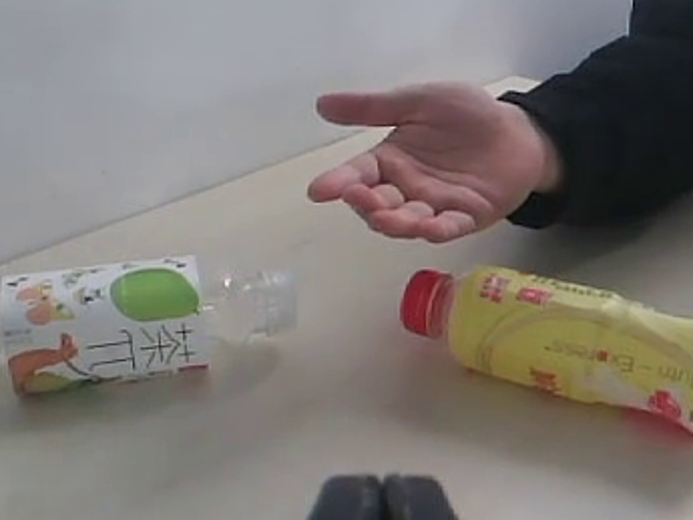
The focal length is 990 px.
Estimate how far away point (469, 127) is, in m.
0.585
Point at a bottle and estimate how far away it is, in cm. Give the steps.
Location: (577, 342)
Endpoints: (563, 396), (587, 288)
Apparent size = sqrt((587 - 563)^2 + (396 - 288)^2) = 111 px
True size ≈ 6.2 cm
Depth = focal length * true size / apparent size = 990 * 6.2 / 111 = 55.3 cm
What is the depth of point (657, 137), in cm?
73.0
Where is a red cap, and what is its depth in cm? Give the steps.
Location: (420, 292)
Endpoints: (416, 335), (430, 270)
Apparent size = sqrt((430 - 416)^2 + (335 - 270)^2) = 66 px
True size ≈ 4.0 cm
Depth = focal length * true size / apparent size = 990 * 4.0 / 66 = 60.0 cm
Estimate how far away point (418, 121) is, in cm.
57.9
